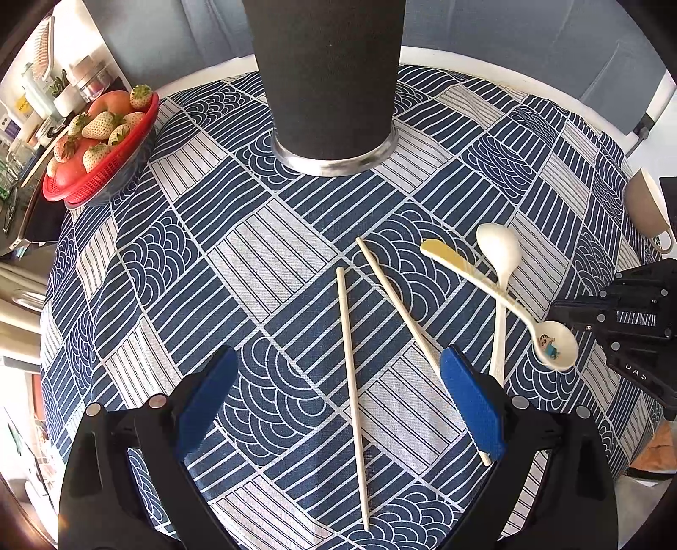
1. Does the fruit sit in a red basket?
Yes, the fruit is in a red basket.
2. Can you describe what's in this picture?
A gripper with blue pads reaches over a table with a navy and white patterned cloth, which holds two chopsticks, two spoons, a tall black cylindrical container and a red basket of fruit, with another black device at the right edge.
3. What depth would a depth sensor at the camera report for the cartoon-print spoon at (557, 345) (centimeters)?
13.5 cm
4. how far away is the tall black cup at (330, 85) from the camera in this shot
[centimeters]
12.9 cm
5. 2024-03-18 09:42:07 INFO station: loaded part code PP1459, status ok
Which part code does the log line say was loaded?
The log line says part code PP1459 was loaded.
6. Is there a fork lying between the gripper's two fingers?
No, there is no fork between the gripper's fingers.
